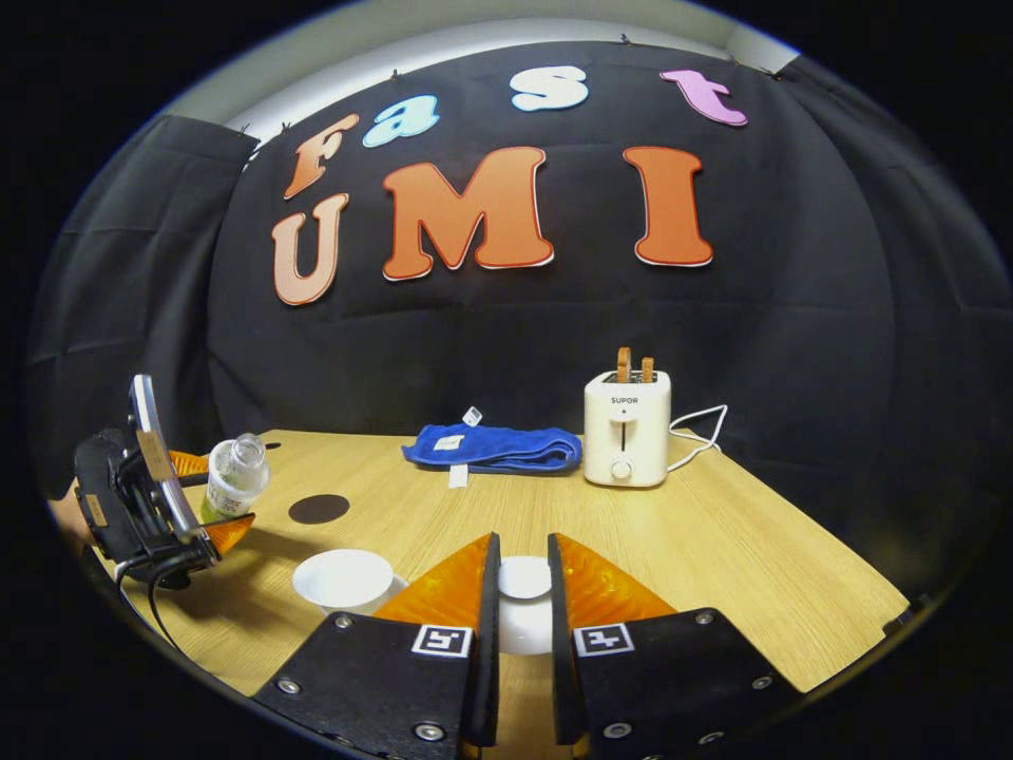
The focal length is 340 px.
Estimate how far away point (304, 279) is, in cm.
68.6
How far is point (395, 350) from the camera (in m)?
0.69
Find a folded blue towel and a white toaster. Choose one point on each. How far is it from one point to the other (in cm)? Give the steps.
Folded blue towel: pixel (492, 447), depth ≈ 58.1 cm
White toaster: pixel (626, 428), depth ≈ 41.7 cm
Offset across the image ≈ 19.4 cm
Depth offset = 58.1 - 41.7 = 16.4 cm
Straight-line distance = sqrt(offset across the image^2 + depth offset^2) = sqrt(19.4^2 + 16.4^2) = 25.4 cm
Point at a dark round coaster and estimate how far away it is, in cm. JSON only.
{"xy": [320, 509], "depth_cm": 39.4}
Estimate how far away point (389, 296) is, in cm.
65.9
